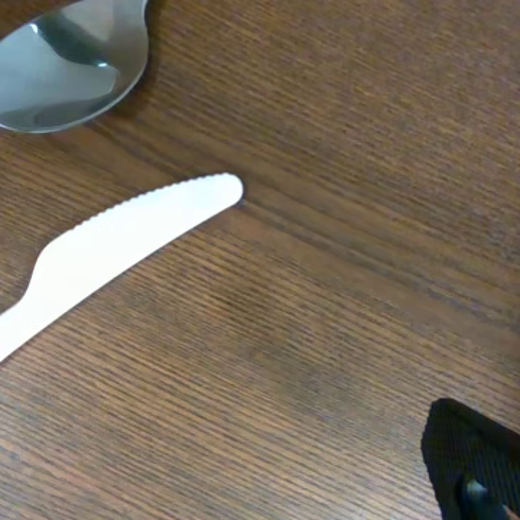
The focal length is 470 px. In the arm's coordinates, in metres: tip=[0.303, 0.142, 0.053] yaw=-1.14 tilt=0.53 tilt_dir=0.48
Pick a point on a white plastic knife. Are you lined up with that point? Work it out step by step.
White plastic knife: at (110, 243)
Spot straight below the gripper: (208, 374)
Offset right in the image ≈ -0.034 m
Offset up in the image ≈ 0.044 m
Image right, in the arm's axes = (cos(yaw), sin(yaw)) = (cos(-1.14), sin(-1.14)) = (0.418, -0.909)
Image up, in the arm's axes = (-sin(yaw), cos(yaw)) = (0.909, 0.418)
Move = offset right × image right + offset up × image up = -0.034 × (0.418, -0.909) + 0.044 × (0.909, 0.418) = (0.026, 0.049) m
Target = tip + move = (0.303, 0.142) + (0.026, 0.049) = (0.329, 0.191) m
Distance to move = √(0.026² + 0.049²) = 0.055 m
Lined up (within 0.02 m)? 0.055 ≥ 0.02, so no
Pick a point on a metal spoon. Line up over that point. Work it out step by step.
Metal spoon: at (62, 70)
Spot straight below the gripper: (208, 374)
Offset right in the image ≈ -0.052 m
Offset up in the image ≈ 0.103 m
Image right, in the arm's axes = (cos(yaw), sin(yaw)) = (cos(-1.14), sin(-1.14)) = (0.418, -0.909)
Image up, in the arm's axes = (-sin(yaw), cos(yaw)) = (0.909, 0.418)
Move = offset right × image right + offset up × image up = -0.052 × (0.418, -0.909) + 0.103 × (0.909, 0.418) = (0.072, 0.090) m
Target = tip + move = (0.303, 0.142) + (0.072, 0.090) = (0.375, 0.232) m
Distance to move = √(0.072² + 0.090²) = 0.115 m
Lined up before moving (within 0.02 m)? 0.115 ≥ 0.02, so no
